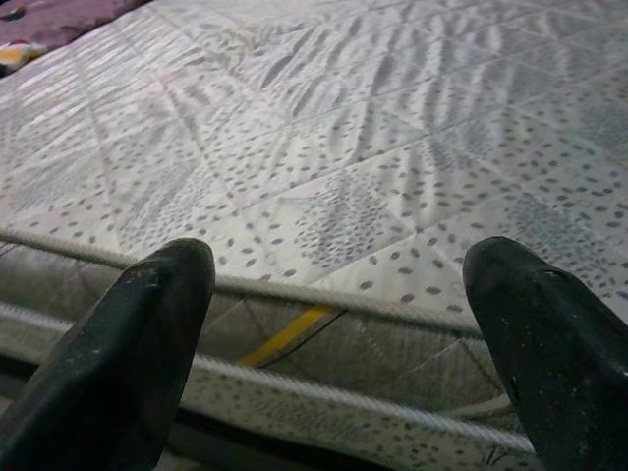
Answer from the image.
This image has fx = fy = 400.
Pixel (134, 97) is at a depth of 52.9 cm.
Pixel (519, 337) is at a depth of 7.7 cm.
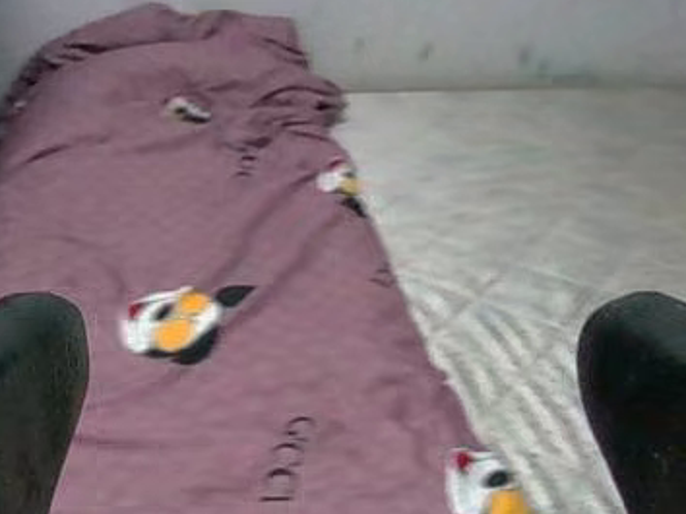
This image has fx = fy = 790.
Pixel (123, 470) is at a depth of 56.1 cm.
Pixel (22, 127) is at a depth of 104.2 cm.
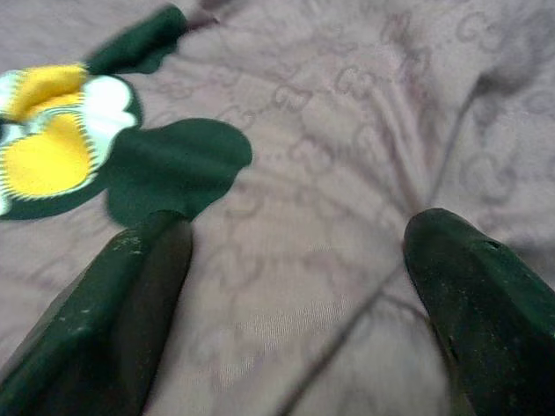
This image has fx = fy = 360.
Pixel (537, 144) is at a depth of 11.0 cm.
Pixel (392, 233) is at a depth of 10.1 cm.
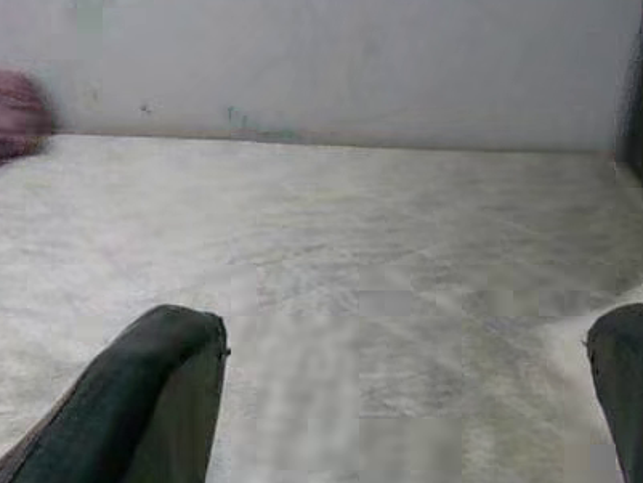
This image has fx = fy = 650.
Pixel (311, 400) is at a depth of 69.9 cm.
Pixel (181, 339) is at a depth of 8.6 cm.
